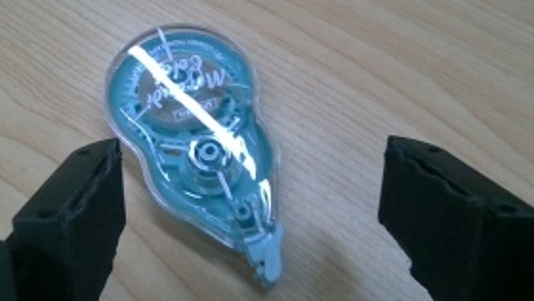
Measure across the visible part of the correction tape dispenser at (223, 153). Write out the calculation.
Real size ≈ 3.9 cm
Opposite edges: (144, 174), (270, 142)
Size in the image = √((270 − 144)² + (174 − 142)²) = 130 px
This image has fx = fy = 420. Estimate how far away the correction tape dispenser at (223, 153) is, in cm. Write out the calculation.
Distance = focal length × real size ÷ size in the image = 420 × 3.9 ÷ 130 = 12.6 cm
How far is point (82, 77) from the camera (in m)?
0.152
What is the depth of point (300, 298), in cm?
11.5
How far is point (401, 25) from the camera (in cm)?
16.2
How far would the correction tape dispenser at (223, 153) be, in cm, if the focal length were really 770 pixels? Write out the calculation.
Distance = focal length × real size ÷ size in the image = 770 × 3.9 ÷ 130 = 23.1 cm
